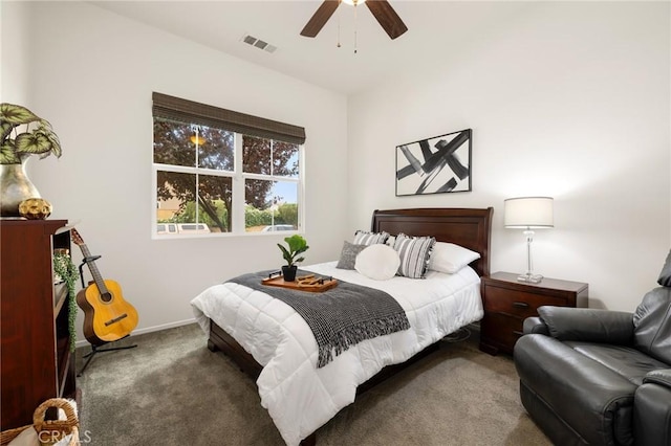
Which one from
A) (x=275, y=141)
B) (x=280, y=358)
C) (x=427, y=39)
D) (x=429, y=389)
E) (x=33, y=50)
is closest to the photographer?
(x=280, y=358)

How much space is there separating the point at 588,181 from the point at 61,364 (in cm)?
373

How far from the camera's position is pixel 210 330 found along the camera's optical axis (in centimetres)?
249

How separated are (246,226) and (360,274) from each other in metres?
1.68

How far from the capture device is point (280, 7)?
2590mm

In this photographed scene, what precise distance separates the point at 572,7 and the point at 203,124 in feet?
11.7

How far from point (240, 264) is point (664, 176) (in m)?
3.85

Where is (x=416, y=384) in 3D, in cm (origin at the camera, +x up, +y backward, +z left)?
(-114, -203, -57)

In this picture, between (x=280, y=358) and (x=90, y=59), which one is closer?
(x=280, y=358)

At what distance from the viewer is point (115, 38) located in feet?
8.93

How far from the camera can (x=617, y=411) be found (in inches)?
44.5

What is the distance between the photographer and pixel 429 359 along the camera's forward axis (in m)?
2.40

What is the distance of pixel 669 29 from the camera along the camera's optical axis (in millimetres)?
2023

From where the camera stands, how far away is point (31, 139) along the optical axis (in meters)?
1.30

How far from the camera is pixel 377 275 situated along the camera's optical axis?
2562 millimetres

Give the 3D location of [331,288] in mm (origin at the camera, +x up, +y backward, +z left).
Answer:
(-490, -2164, 27)

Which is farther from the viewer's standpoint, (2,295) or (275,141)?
(275,141)

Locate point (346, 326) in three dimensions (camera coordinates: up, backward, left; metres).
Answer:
(-0.59, -1.65, -0.06)

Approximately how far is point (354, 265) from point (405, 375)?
1068mm

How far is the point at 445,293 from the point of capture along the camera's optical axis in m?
2.31

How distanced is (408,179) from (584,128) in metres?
1.71

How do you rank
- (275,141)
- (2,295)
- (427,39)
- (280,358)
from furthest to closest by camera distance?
1. (275,141)
2. (427,39)
3. (280,358)
4. (2,295)

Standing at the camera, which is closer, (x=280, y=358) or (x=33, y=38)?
(x=280, y=358)
